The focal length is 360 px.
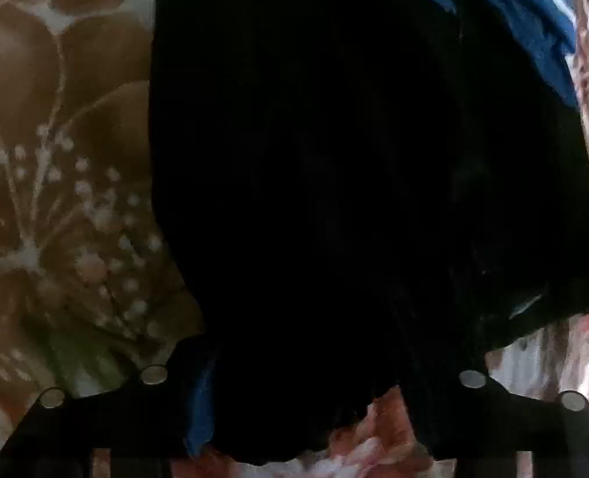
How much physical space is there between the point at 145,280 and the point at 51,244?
0.04 metres

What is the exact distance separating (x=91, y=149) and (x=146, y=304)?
58 mm

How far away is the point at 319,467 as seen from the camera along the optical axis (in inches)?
5.40

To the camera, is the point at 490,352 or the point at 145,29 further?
the point at 490,352

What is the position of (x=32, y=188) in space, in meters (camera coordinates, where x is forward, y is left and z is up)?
(0.093, 0.086, 0.015)

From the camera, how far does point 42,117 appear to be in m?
0.10

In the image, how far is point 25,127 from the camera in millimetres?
91

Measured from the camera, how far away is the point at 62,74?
0.327ft

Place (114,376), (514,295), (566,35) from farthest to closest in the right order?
(566,35) → (514,295) → (114,376)

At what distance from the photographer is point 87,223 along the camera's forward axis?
0.11 meters

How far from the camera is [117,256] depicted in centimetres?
11.2

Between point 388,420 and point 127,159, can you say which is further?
point 388,420

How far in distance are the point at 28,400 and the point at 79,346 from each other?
28 millimetres

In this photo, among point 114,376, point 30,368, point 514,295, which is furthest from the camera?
point 514,295

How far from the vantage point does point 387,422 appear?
16.1 cm

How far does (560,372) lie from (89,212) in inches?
16.92

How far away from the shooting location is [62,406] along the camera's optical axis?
66mm

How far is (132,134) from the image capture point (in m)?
0.12

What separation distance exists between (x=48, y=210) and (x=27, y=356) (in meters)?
0.05

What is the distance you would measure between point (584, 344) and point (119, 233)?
1.787 ft

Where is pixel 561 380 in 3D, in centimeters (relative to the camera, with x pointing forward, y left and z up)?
(29.6, -29.7, -16.5)

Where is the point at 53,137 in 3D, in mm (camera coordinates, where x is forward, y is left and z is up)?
(98, 83, 33)

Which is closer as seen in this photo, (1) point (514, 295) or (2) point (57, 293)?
(2) point (57, 293)
